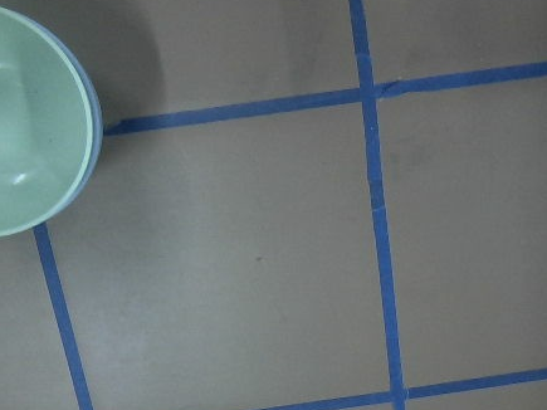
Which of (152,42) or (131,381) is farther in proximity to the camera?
(131,381)

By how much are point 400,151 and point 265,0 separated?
138mm

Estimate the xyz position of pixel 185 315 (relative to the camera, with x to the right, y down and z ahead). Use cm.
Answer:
(-6.7, 8.4, 44.7)

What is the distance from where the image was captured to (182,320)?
1.471ft

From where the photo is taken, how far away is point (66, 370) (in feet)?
1.50

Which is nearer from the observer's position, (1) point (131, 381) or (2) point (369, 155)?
(2) point (369, 155)

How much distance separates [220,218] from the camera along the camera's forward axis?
17.04 inches

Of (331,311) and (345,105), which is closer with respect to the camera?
(345,105)

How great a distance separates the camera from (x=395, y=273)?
17.18 inches

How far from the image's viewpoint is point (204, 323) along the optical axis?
1.470 feet

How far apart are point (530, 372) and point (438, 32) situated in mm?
274

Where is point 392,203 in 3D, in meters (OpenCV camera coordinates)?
(0.088, -0.002, 0.426)

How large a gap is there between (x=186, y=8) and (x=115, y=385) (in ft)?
0.94

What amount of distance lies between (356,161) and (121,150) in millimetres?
167

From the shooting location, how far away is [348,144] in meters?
0.42

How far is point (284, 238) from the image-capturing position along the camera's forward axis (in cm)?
43.4

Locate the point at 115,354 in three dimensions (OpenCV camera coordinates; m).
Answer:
(-0.122, 0.115, 0.455)

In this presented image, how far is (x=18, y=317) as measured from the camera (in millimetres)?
452

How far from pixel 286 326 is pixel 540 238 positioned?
204 mm

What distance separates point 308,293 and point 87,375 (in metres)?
0.18

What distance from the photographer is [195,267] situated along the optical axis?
44.0cm
